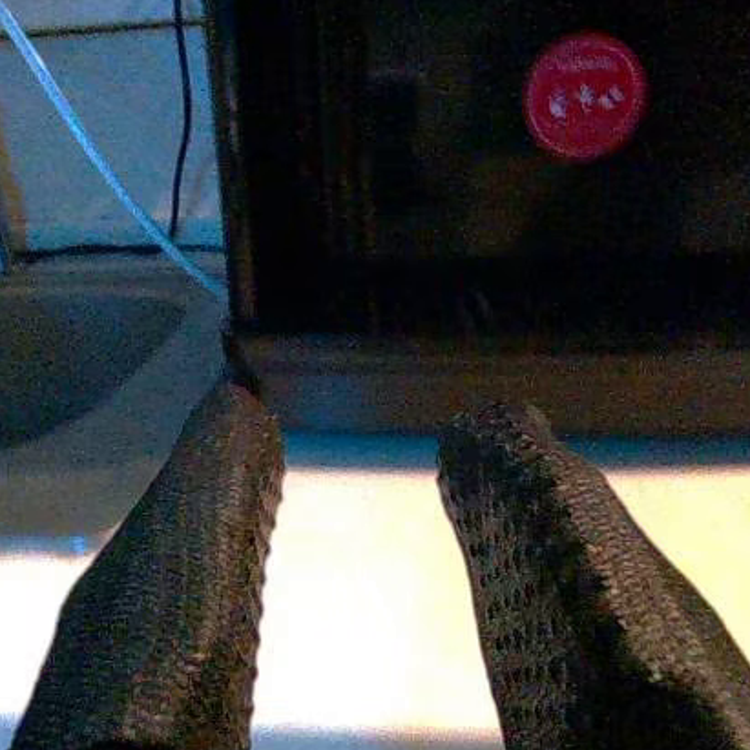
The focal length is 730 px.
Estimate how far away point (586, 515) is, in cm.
7.0
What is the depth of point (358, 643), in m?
0.183
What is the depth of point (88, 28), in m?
0.556
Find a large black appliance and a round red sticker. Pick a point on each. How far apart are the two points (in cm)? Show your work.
Large black appliance: at (555, 139), depth ≈ 30.7 cm
Round red sticker: at (584, 95), depth ≈ 29.9 cm
Gap across the image ≈ 1.8 cm
Depth gap = 30.7 − 29.9 = 0.8 cm
Distance = √(gap across the image² + depth gap²) = √(1.8² + 0.8²) = 2.0 cm
